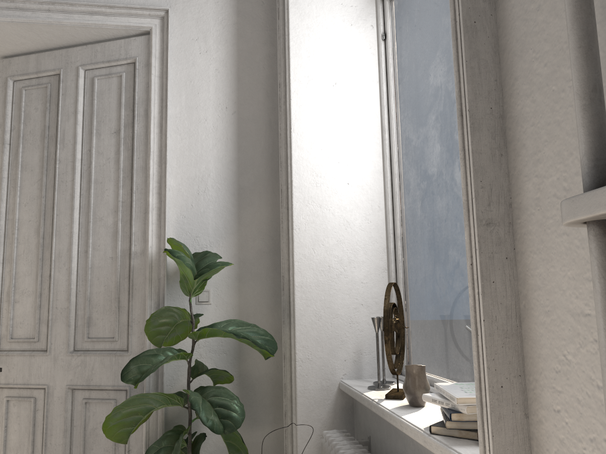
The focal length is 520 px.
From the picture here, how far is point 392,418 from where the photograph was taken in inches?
65.4

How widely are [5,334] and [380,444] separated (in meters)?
2.16

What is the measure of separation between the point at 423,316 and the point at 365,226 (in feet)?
1.79

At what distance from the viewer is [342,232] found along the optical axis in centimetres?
252

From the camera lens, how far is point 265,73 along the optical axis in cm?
297

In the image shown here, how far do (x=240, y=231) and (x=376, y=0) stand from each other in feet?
4.60

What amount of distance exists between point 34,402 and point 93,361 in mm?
425

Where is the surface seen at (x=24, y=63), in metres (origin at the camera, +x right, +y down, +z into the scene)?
(-1.65, -1.00, 3.11)

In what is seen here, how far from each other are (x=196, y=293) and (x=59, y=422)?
112 centimetres

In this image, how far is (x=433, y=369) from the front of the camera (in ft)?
6.93

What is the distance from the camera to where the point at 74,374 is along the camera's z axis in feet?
9.03

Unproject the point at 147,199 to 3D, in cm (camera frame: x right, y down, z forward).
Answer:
(-82, -17, 277)

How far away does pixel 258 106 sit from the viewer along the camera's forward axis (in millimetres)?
2933

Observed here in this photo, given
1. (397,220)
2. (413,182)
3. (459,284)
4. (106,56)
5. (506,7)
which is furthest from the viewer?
(106,56)

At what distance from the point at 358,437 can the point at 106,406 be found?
131cm

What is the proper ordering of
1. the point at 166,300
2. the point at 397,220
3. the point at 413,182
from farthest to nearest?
the point at 166,300
the point at 397,220
the point at 413,182

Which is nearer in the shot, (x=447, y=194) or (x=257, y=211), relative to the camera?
(x=447, y=194)

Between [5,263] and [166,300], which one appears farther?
[5,263]

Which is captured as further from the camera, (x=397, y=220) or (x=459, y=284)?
(x=397, y=220)

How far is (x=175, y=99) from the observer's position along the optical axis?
2868 mm

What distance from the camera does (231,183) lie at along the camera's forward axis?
112 inches

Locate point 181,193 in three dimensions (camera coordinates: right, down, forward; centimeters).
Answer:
(-65, -21, 280)

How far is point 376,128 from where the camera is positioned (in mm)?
2628
